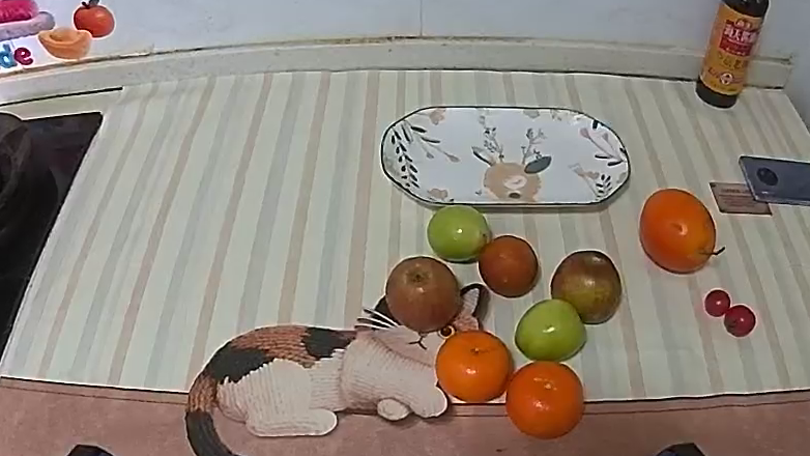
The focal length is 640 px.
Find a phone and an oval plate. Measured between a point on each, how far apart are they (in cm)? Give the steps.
Phone: at (779, 181), depth: about 67.5 cm
Oval plate: at (451, 153), depth: about 71.4 cm
Difference across the image: about 41.3 cm
Depth difference = 71.4 - 67.5 = 3.9 cm
Distance = sqrt(difference across the image^2 + depth difference^2) = sqrt(41.3^2 + 3.9^2) = 41.5 cm
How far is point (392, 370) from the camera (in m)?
0.559
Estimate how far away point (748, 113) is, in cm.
76.5
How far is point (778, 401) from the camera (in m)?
0.513
